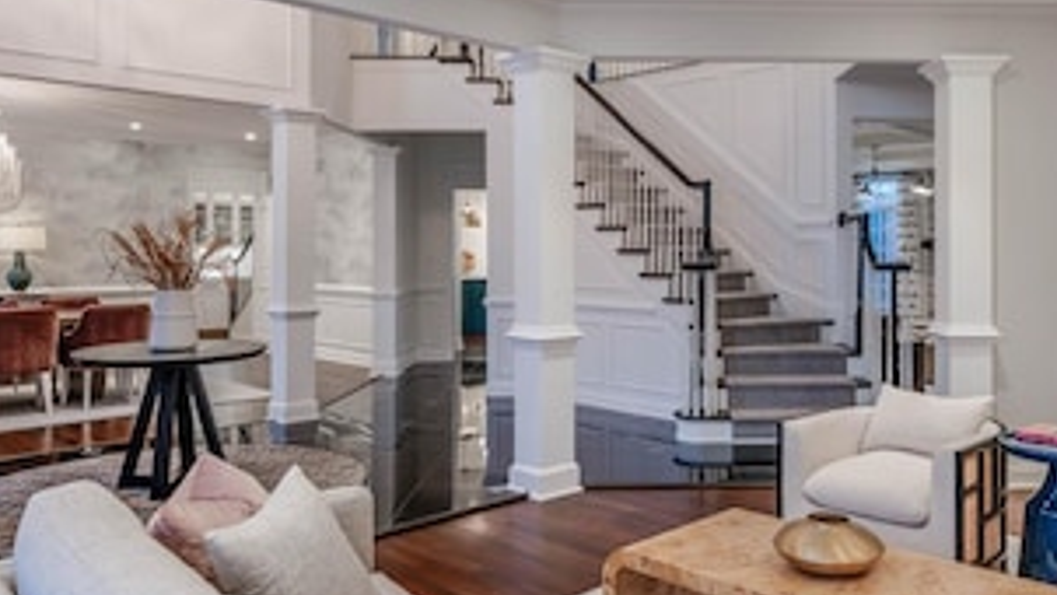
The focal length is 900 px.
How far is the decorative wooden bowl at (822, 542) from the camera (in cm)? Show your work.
Endpoints: (774, 539), (884, 551)
Physical size ≈ 29.7 cm
Size in pixels = √((884 - 774)² + (551 - 539)²) = 111 px
Depth = focal length × physical size / size in pixels = 900 × 29.7 / 111 = 240.8 cm
